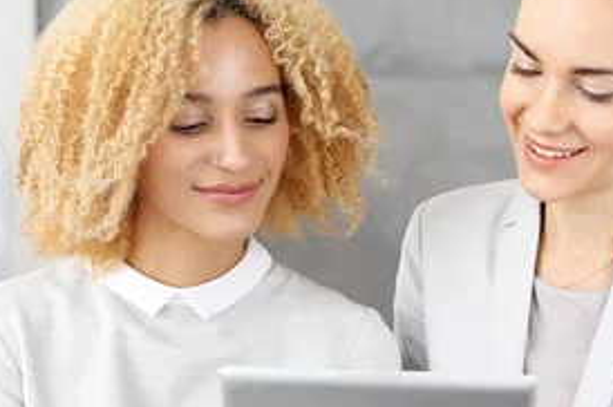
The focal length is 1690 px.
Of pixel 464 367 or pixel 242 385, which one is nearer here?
pixel 242 385

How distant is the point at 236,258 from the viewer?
1.75 meters

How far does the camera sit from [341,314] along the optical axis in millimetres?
1735

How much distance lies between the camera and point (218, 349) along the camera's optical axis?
1690 mm

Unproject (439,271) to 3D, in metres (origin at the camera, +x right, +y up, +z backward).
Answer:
(0.14, -0.07, -1.83)

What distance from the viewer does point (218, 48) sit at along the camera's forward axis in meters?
1.69

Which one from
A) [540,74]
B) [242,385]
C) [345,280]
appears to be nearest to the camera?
[242,385]

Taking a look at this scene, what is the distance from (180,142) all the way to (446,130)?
2415 millimetres

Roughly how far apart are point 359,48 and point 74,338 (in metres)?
2.56

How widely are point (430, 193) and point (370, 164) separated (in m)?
2.23

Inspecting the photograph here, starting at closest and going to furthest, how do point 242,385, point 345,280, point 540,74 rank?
point 242,385 → point 540,74 → point 345,280

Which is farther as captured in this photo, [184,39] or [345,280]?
[345,280]

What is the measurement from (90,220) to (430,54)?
2458 millimetres

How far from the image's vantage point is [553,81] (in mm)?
1680

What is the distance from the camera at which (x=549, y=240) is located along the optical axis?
183 cm

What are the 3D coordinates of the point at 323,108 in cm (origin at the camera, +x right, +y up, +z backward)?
(2, 10, -174)

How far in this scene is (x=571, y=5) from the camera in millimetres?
1690

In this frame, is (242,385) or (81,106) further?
(81,106)

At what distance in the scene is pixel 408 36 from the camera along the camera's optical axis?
13.4 ft

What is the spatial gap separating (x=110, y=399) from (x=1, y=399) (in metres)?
0.11

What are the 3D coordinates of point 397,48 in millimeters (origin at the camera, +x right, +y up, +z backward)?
(218, 375, -4120)

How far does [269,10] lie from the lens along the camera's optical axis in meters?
1.71

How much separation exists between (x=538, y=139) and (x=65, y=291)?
501 millimetres
